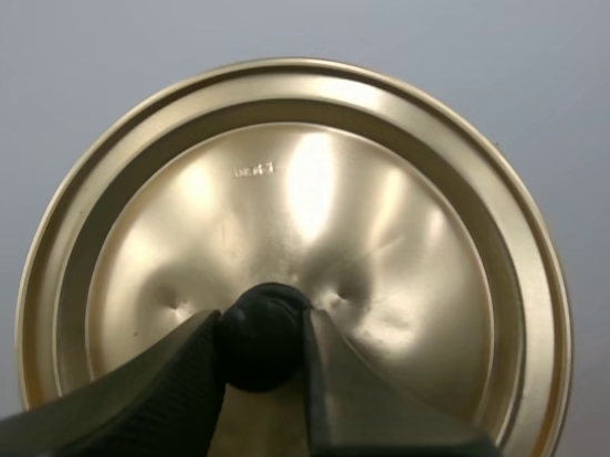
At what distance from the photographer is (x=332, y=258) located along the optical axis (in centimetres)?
15.7

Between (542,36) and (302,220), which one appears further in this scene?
(542,36)

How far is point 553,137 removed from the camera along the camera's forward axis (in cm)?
38.0

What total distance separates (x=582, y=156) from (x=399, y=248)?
0.327m

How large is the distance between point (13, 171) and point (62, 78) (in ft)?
0.315

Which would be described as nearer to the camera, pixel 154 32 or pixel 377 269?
pixel 377 269

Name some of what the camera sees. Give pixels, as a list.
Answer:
- black knob (260, 326)

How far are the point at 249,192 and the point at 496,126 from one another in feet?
0.977

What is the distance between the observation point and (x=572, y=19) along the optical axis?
356 millimetres

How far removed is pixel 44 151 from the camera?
1.299 ft

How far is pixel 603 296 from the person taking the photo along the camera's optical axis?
0.429 meters

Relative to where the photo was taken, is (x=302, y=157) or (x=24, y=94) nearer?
(x=302, y=157)

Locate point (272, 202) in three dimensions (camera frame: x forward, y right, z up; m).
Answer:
(0.160, -0.012, 0.010)

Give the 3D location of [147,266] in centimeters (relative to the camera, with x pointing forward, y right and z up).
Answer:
(16.5, -6.0, -1.5)

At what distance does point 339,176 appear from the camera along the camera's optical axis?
15.7 cm

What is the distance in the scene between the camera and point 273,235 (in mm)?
160

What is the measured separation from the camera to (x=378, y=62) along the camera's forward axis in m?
0.372

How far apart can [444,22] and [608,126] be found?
17.4cm
